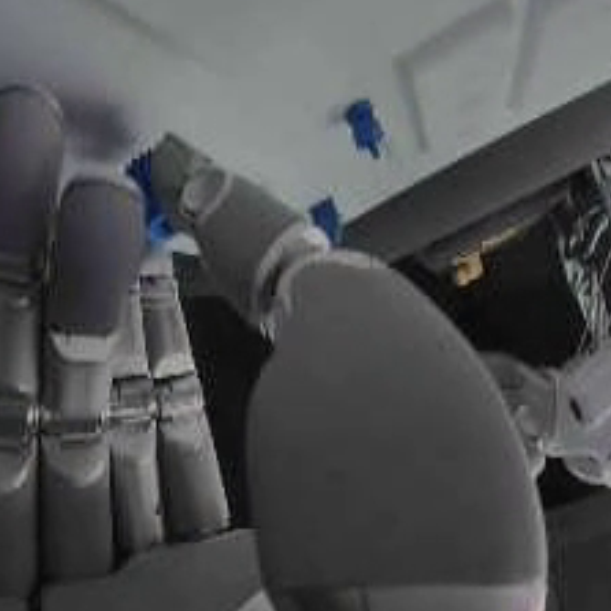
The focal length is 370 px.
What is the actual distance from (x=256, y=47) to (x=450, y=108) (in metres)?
0.121

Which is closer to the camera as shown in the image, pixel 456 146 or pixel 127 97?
pixel 127 97

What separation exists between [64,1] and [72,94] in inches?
1.13

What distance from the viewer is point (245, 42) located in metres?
0.101

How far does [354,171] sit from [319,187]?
2.4cm

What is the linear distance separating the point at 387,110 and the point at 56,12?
0.150 m

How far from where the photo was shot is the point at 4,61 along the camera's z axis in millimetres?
64

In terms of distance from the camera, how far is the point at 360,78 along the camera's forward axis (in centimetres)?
14.3

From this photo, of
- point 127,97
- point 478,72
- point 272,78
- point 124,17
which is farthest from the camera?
point 478,72

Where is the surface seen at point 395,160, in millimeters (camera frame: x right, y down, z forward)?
(62, -77, 240)

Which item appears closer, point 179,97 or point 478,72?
point 179,97

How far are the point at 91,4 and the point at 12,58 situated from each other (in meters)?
0.024

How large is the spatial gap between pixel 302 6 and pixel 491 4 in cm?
8.2

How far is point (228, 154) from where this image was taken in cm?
15.5

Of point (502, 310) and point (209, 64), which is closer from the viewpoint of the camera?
point (209, 64)

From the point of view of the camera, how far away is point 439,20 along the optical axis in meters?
0.124

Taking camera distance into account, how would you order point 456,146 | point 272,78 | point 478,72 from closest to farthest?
point 272,78
point 478,72
point 456,146

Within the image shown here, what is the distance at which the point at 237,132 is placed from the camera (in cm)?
14.4

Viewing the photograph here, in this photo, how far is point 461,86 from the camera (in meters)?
0.165

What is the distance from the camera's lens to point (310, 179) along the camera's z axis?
21.6 cm

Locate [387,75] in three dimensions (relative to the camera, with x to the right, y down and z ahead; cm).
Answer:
(3.7, -7.8, 14.7)

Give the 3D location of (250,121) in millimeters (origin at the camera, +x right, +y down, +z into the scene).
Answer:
(-20, -59, 141)

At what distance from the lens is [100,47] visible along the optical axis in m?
0.079
